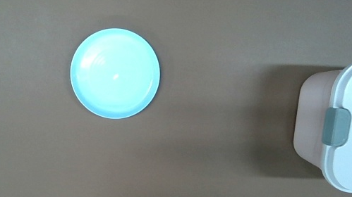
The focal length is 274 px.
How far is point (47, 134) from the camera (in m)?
0.605
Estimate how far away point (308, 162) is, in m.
0.632
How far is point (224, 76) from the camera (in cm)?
59.7
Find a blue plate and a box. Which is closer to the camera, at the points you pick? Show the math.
Blue plate: pixel (116, 73), depth ≈ 58.1 cm
Box: pixel (334, 128), depth ≈ 45.9 cm
Compare the depths: 45.9 < 58.1
Closer to the camera: box
